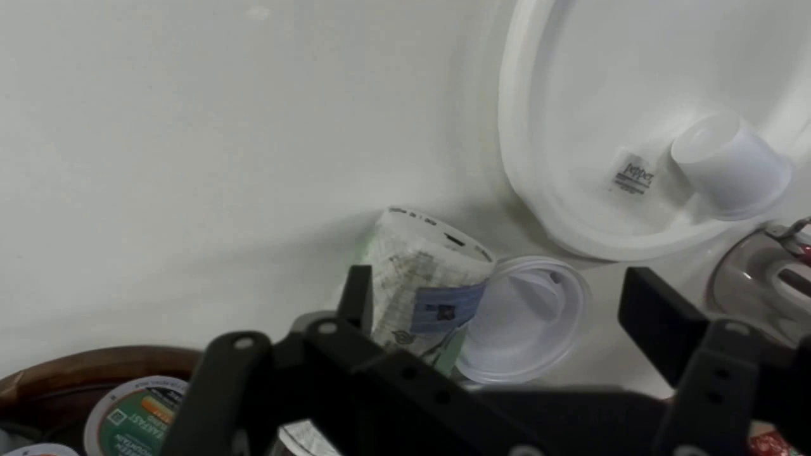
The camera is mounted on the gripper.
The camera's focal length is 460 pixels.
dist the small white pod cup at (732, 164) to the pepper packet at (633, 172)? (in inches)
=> It's about 1.9 in.
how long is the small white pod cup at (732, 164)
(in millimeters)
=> I'd guess 59 mm.
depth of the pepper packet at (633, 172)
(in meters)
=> That's 0.272 m.
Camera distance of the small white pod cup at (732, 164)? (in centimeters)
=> Roughly 24.3 cm from the viewpoint.
